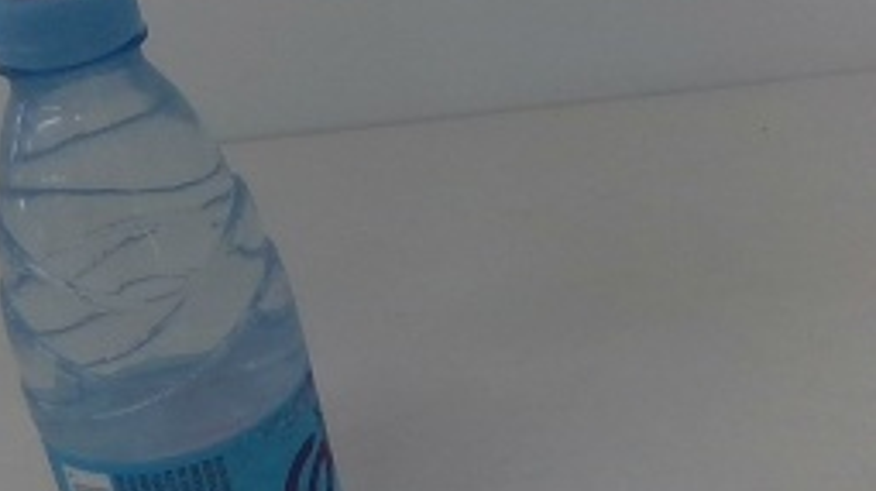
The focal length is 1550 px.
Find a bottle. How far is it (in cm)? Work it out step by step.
Position in the image: (152, 324)
Edges: (10, 341), (278, 267)
Size in pixels = sqrt((278 - 10)^2 + (341 - 267)^2) = 278 px
Physical size ≈ 6.2 cm
Depth = focal length * physical size / size in pixels = 1550 * 6.2 / 278 = 34.6 cm
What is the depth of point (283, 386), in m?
0.36
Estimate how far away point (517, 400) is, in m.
0.47
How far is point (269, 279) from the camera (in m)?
0.36
